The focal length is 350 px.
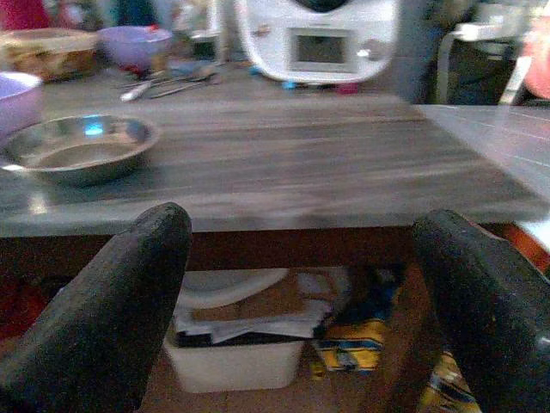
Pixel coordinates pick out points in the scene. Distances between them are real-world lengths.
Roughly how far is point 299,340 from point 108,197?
1.928ft

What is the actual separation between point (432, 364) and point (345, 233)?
31.3cm

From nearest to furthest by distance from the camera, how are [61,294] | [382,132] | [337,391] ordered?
[61,294], [382,132], [337,391]

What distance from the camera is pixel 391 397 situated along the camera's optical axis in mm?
538

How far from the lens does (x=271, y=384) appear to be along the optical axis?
33.64 inches

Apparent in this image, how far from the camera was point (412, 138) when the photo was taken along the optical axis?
1.455 feet

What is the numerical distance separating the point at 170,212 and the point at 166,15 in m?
0.834

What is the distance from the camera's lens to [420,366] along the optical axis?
488 mm

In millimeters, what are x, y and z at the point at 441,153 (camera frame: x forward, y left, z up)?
(406, -193, 55)

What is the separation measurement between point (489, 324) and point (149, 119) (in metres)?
0.470

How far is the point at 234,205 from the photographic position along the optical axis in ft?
0.971

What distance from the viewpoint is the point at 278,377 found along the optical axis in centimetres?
83.7

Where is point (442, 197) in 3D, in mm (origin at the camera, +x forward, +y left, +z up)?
(319, -153, 3)

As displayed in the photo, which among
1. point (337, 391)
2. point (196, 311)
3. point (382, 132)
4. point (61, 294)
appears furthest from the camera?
point (337, 391)

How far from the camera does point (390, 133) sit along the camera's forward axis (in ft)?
1.494

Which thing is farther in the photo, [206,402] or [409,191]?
[206,402]

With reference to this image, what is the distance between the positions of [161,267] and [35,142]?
343 millimetres

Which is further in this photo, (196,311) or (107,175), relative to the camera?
(196,311)

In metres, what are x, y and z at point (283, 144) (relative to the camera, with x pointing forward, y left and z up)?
(0.410, -0.008, 0.067)

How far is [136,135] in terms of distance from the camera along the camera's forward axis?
14.30 inches

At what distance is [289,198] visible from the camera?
30.8 cm

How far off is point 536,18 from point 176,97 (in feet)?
2.003
